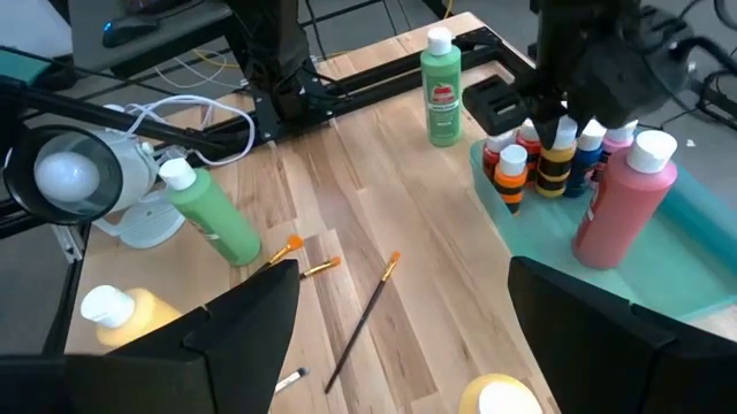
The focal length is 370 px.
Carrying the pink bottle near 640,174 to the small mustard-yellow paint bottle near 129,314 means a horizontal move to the left in the frame.
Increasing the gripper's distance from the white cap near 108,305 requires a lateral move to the right.
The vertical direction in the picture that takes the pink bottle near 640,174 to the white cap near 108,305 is down.
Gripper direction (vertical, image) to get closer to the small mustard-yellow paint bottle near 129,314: down.
